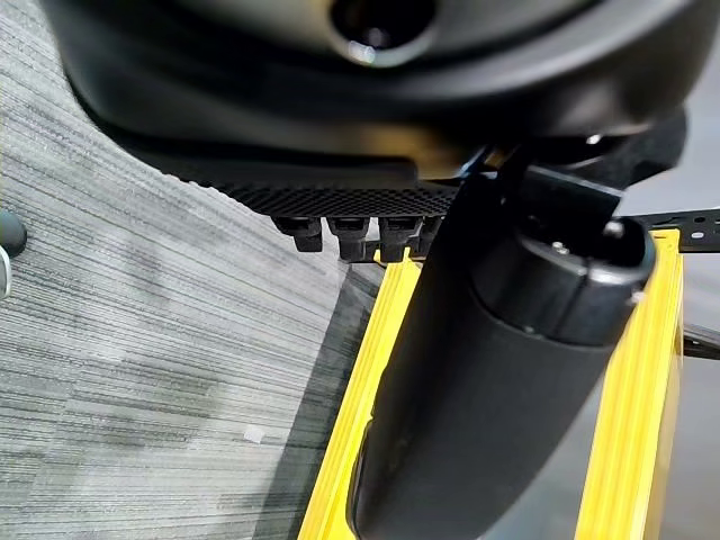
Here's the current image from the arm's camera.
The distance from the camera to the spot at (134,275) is 52 cm.
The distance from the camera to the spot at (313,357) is 76 cm.
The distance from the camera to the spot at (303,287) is 72 cm.
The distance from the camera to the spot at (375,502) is 9 cm.
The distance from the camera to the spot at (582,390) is 7 cm.
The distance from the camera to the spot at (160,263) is 54 cm.
